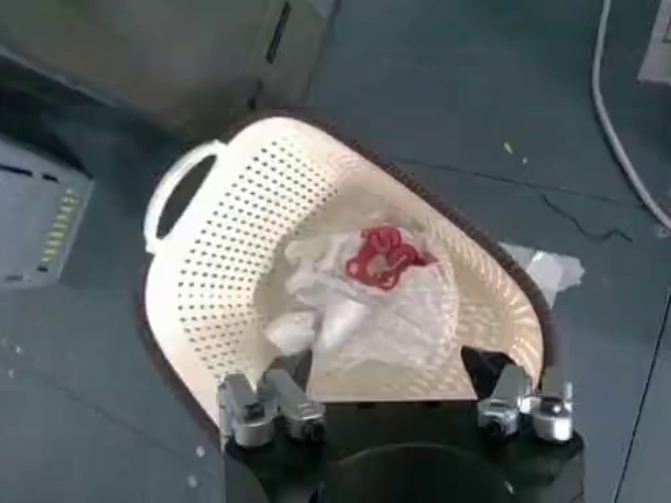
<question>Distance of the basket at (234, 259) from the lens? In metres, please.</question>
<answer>about 0.512m</answer>
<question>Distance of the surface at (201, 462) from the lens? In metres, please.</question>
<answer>about 0.612m</answer>
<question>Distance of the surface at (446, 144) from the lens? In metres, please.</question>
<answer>about 0.539m</answer>
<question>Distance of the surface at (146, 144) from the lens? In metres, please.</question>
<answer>about 0.735m</answer>
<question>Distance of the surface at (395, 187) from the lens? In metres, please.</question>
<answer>about 0.387m</answer>
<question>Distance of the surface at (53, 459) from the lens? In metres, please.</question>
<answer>about 0.729m</answer>
